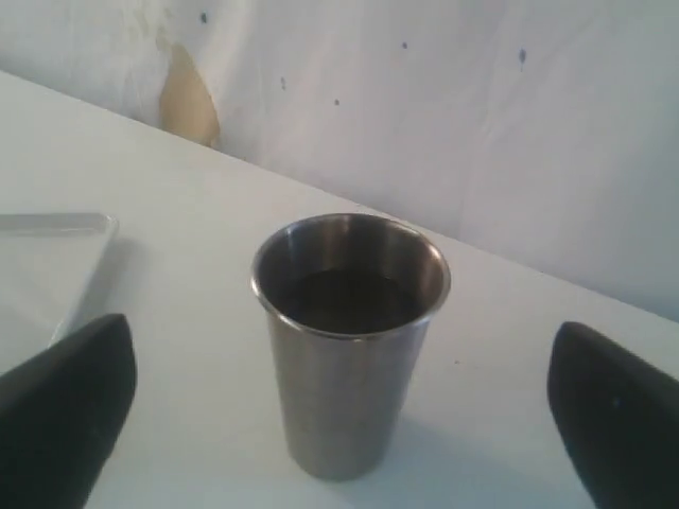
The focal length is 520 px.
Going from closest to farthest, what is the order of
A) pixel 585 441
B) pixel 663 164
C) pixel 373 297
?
pixel 585 441, pixel 373 297, pixel 663 164

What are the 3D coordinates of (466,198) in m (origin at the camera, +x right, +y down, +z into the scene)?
(0.116, -0.029, 0.472)

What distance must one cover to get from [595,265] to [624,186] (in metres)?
0.072

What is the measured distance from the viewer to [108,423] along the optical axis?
0.360 ft

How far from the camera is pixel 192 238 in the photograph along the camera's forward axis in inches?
18.62

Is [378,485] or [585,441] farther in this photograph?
[378,485]

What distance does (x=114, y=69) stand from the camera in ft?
2.221

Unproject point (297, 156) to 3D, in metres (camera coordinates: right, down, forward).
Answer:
(-0.044, -0.080, 0.562)

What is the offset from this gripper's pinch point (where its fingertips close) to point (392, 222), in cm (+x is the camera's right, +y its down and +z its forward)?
(2.6, -3.8, 14.5)

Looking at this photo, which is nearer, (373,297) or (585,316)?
(373,297)

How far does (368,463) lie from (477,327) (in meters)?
0.146

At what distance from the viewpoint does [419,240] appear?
0.840ft

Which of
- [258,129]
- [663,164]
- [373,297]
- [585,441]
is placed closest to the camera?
[585,441]

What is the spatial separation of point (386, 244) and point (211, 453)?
152 millimetres

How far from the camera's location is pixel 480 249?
0.465 metres

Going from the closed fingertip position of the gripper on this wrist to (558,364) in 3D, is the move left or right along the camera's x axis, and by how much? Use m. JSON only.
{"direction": "right", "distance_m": 0.048}

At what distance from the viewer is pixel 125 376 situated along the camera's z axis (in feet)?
0.382

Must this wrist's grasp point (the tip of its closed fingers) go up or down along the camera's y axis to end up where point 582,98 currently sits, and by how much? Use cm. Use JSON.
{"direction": "up", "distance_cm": 13.1}

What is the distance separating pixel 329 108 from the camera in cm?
51.3

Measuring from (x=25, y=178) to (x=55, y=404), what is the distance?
555 mm

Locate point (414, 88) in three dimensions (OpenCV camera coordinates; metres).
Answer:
(0.066, -0.123, 0.453)

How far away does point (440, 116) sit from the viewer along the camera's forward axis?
45.1 centimetres

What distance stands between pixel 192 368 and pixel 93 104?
535 millimetres

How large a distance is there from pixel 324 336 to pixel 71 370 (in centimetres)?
11.3

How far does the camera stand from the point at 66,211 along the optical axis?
0.503 m

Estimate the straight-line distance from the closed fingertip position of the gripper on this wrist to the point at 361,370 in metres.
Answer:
0.095

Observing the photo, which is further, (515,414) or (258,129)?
(258,129)
